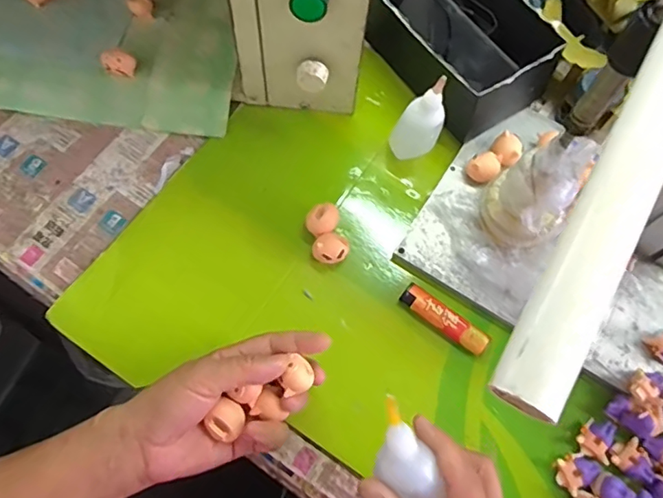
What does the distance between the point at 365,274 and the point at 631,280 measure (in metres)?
0.228

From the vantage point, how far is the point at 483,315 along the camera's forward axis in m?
0.453

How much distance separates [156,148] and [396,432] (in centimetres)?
34.3

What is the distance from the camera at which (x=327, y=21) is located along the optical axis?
39.6 cm

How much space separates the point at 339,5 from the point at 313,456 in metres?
0.339

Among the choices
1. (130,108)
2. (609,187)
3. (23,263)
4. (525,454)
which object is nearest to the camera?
(609,187)

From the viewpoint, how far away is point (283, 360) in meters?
0.355

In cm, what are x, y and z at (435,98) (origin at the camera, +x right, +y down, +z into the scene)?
(8.4, -12.2, 42.3)

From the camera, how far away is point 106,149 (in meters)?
0.486

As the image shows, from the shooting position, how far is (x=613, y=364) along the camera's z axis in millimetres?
425

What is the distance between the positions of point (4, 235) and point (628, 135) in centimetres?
47.7

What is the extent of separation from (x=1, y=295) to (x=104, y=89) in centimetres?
91.2

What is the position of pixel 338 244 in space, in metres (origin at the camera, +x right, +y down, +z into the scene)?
(0.006, -0.004, 0.440)

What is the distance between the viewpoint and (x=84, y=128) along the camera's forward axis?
1.621ft

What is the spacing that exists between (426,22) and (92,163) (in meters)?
0.523

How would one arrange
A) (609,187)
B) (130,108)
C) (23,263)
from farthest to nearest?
(130,108)
(23,263)
(609,187)

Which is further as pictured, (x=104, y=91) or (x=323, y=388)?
(x=104, y=91)

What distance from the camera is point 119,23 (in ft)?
1.692

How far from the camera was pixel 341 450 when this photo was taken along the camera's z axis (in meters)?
0.405

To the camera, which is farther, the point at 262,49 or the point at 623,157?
the point at 262,49

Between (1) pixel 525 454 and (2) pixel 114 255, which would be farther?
(2) pixel 114 255

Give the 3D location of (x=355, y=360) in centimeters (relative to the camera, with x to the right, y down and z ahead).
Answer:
(2.0, 9.0, 42.5)

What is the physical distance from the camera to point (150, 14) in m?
0.518
